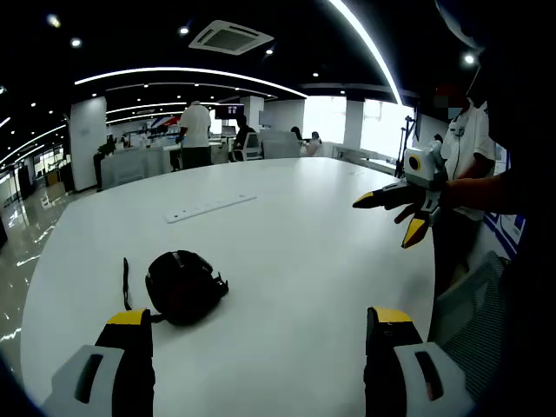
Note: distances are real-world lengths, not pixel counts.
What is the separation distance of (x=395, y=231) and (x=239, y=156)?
3.433 metres

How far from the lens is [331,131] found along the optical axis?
556.7 centimetres

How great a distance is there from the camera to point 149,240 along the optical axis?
346mm

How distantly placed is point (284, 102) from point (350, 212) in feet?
23.801

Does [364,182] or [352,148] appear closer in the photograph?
[364,182]

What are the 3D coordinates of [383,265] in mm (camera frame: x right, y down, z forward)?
(236, 94, 317)

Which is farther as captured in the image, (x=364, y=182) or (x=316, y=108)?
(x=316, y=108)

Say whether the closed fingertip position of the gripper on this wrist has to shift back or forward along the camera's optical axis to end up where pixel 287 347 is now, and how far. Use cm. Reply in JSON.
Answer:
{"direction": "forward", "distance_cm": 6.3}

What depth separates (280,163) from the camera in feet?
3.895

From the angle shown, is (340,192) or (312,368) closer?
(312,368)

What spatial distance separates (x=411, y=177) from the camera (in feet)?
0.842

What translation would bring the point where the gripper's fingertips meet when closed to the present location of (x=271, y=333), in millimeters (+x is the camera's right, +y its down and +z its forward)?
(0, 82, 82)

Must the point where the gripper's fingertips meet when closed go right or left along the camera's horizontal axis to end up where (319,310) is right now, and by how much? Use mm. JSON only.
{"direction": "right", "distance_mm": 68}

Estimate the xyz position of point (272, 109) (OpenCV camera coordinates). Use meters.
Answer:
(0.149, -4.424, 6.483)

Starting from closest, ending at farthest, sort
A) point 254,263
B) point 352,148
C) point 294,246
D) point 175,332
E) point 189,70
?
point 175,332 < point 254,263 < point 294,246 < point 189,70 < point 352,148

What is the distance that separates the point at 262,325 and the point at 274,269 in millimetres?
111

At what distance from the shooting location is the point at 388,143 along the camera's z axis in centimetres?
438.6

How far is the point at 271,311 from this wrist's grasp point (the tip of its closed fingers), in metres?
0.130

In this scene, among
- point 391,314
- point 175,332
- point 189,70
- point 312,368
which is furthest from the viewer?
point 189,70

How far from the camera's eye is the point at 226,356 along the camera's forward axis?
163 millimetres

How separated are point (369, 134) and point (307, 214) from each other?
588.6 cm

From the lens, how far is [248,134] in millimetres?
3221

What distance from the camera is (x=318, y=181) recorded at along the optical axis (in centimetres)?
85.8

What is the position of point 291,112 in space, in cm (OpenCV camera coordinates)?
(87.0, -409.2, 614.5)

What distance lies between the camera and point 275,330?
20.1cm

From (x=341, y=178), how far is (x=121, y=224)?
103.0 centimetres

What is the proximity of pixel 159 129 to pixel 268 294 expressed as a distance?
20.219 feet
